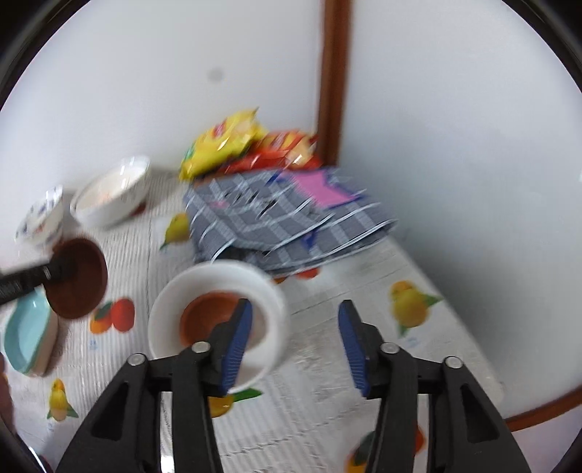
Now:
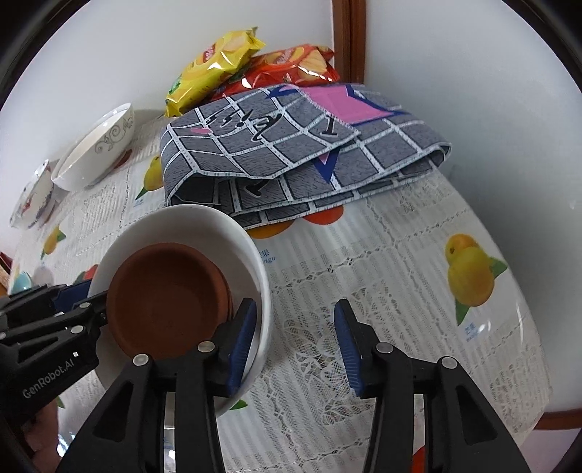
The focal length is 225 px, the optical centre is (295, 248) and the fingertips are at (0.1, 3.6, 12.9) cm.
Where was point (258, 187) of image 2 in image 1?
[265, 254]
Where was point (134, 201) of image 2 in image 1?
[158, 251]
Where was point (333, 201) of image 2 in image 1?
[315, 263]
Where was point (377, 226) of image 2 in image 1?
[342, 279]
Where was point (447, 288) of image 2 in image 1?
[391, 318]
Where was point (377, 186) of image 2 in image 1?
[345, 252]
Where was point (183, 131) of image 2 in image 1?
[208, 202]
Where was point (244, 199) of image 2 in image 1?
[258, 262]
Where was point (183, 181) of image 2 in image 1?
[221, 251]
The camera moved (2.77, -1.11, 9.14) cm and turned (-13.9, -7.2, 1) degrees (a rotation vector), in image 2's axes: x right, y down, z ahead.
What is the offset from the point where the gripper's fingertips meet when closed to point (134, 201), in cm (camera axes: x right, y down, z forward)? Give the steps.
In image 1: (158, 251)
Lens distortion: too large to triangulate
Depth by eye ≈ 21.2 cm
Right of the camera ≈ -19.0 cm
Down from the camera ≈ -5.5 cm
Offset = (right, down, depth) - fingertips = (-19.0, -5.5, 21.2) - (0.1, 3.6, 12.9) = (-19.1, -9.1, 8.3) cm
Between the fingers? no
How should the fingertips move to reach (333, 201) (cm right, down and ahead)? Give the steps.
In image 1: (315, 263)
Lens distortion: too large to triangulate
Depth by eye ≈ 17.6 cm
Right of the camera ≈ 3.1 cm
Down from the camera ≈ -3.8 cm
Offset = (right, down, depth) - fingertips = (3.1, -3.8, 17.6) - (0.1, 3.6, 12.9) = (3.0, -7.4, 4.7) cm
Between the fingers? no
